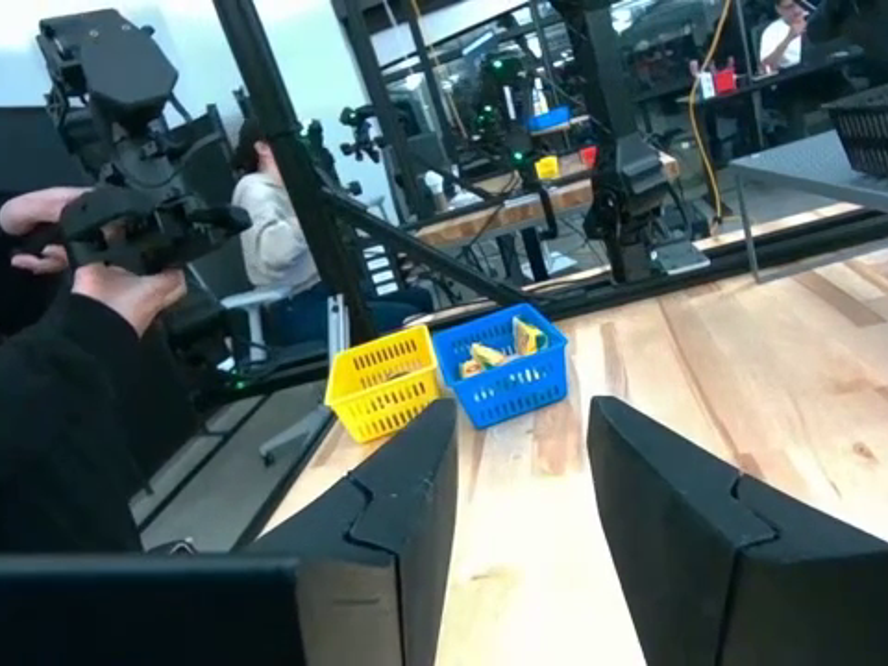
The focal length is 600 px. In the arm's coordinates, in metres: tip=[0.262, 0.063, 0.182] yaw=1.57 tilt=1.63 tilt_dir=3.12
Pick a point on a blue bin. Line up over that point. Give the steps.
Blue bin: pixel (509, 370)
Where the gripper would land: below the picture
Offset right in the picture ~ -0.032 m
Offset up in the picture ~ 0.398 m
Picture right, in the arm's axes = (cos(yaw), sin(yaw)) = (cos(1.57), sin(1.57)) = (0.001, 1.000)
Picture up, in the arm's axes = (-sin(yaw), cos(yaw)) = (-1.000, 0.001)
Move = offset right * picture right + offset up * picture up = -0.032 * (0.001, 1.000) + 0.398 * (-1.000, 0.001) = (-0.398, -0.032) m
Target = tip + move = (0.262, 0.063) + (-0.398, -0.032) = (-0.136, 0.031) m
Distance to move = sqrt((-0.398)**2 + (-0.032)**2) = 0.399 m
Lined up to begin with (within 0.02 m)? 0.399 >= 0.02, so no
